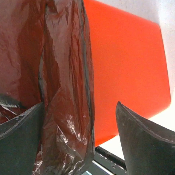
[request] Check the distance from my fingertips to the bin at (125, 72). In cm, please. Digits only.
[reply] 16.8
